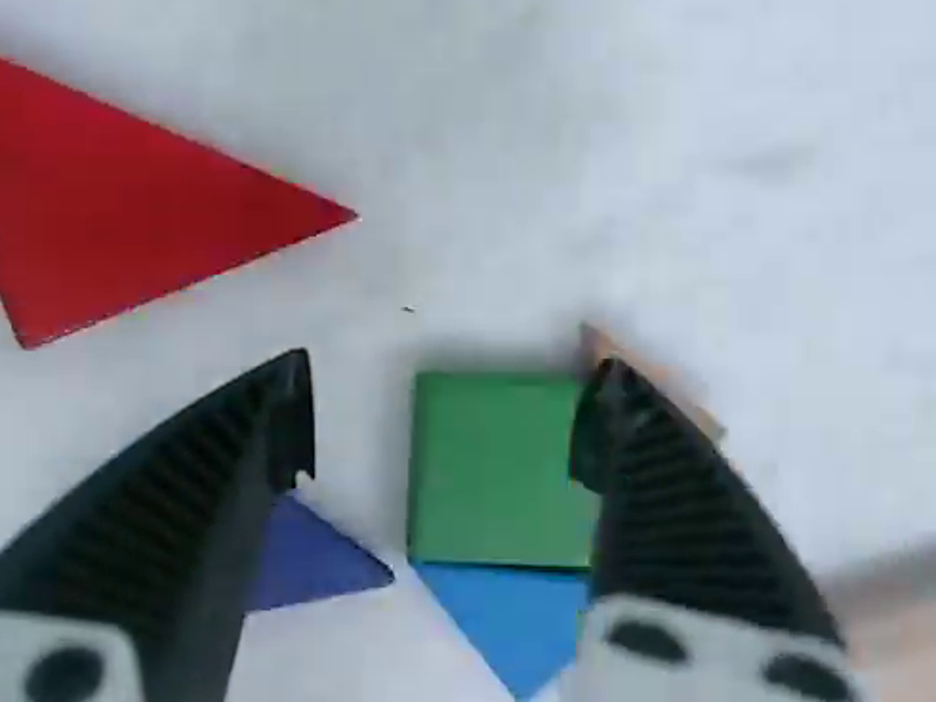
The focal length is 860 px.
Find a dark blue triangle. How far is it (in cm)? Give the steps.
Pixel: (317, 559)
Endpoints: (303, 505), (322, 600)
Size in the image = √((322 - 303)² + (600 - 505)²) = 97 px
Real size ≈ 2.0 cm
Depth = focal length · real size / size in the image = 860 · 2.0 / 97 = 17.7 cm
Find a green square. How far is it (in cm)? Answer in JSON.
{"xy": [488, 462], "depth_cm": 17.3}
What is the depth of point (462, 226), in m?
0.173
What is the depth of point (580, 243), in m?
0.176
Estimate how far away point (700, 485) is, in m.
0.108
